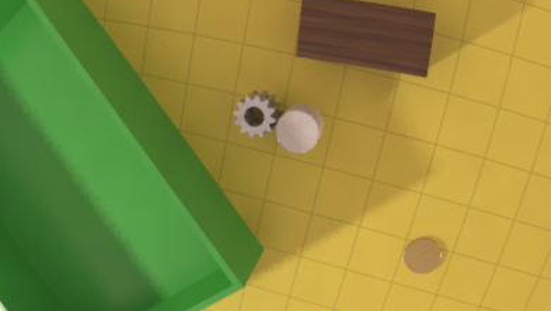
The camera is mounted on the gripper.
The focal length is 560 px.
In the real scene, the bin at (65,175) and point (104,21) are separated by 12 cm, point to point.
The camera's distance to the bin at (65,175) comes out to 38 cm.
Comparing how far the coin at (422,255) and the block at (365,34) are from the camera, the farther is the coin.
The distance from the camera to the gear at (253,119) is 34 cm.
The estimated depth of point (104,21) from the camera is 35 cm.
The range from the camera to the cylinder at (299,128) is 32 cm.
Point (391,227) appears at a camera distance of 35 cm.
